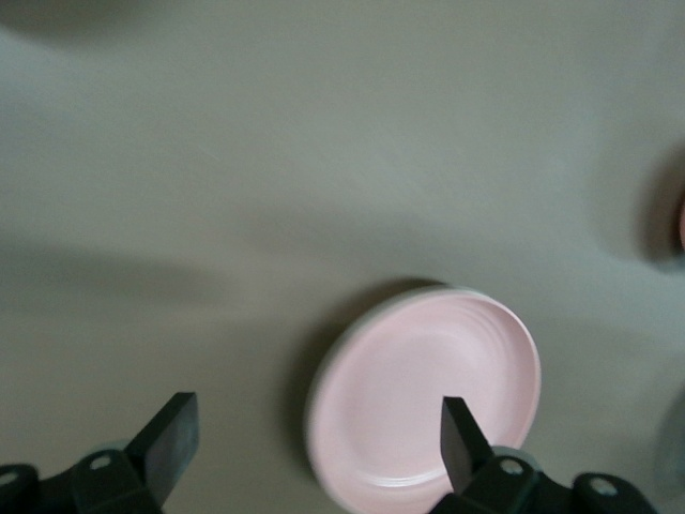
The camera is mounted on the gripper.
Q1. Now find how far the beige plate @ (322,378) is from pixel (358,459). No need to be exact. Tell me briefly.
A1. Around 8 centimeters.

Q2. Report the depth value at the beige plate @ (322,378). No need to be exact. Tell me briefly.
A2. Somewhere near 29 centimeters.

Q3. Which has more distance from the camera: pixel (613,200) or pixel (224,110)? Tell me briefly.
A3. Pixel (613,200) is the more distant one.

